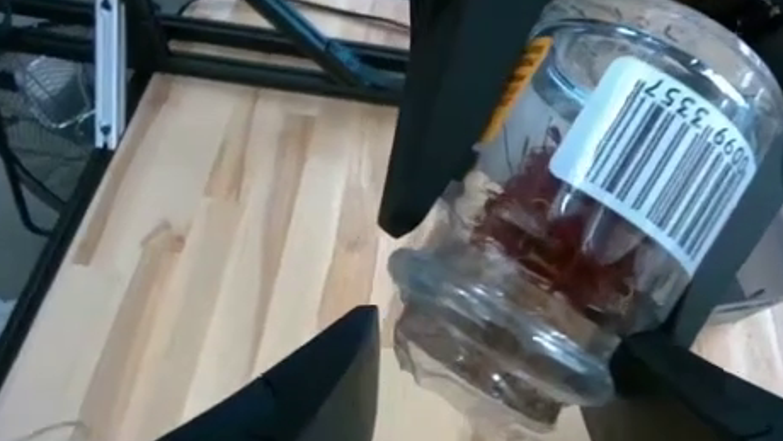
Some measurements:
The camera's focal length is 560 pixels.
Prompt: From the gripper, is the jar toward the right or left edge of the image?
Response: Right.

Prompt: Gripper to the right of the barcode label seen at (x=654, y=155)? Yes or no?
Response: No.

Prompt: Down or up — which way should the gripper shift in the frame to retreat from the jar?
Response: Down.

